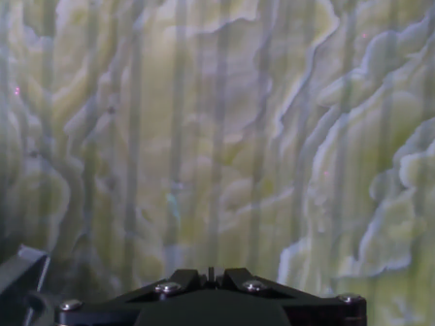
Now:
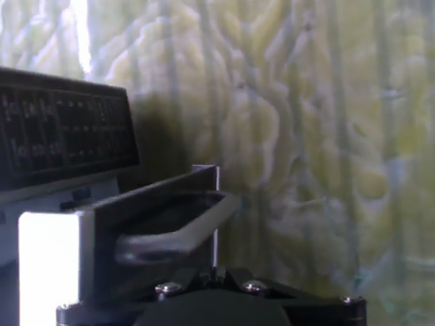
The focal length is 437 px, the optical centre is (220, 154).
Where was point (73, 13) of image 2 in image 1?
out of view
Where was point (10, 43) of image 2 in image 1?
out of view
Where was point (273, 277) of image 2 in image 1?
out of view
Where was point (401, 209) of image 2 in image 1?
hidden
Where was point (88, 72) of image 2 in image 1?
out of view
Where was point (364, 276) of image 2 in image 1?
out of view
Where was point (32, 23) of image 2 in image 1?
out of view
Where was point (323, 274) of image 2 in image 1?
out of view
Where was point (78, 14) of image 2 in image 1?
out of view
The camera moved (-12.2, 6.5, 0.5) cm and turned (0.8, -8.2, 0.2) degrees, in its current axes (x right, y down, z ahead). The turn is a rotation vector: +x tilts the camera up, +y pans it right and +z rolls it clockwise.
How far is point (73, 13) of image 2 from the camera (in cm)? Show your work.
In image 1: out of view, so can't triangulate
Depth by eye ≈ 43.5 cm
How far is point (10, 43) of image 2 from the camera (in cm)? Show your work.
In image 1: out of view, so can't triangulate
Depth by eye ≈ 44.2 cm
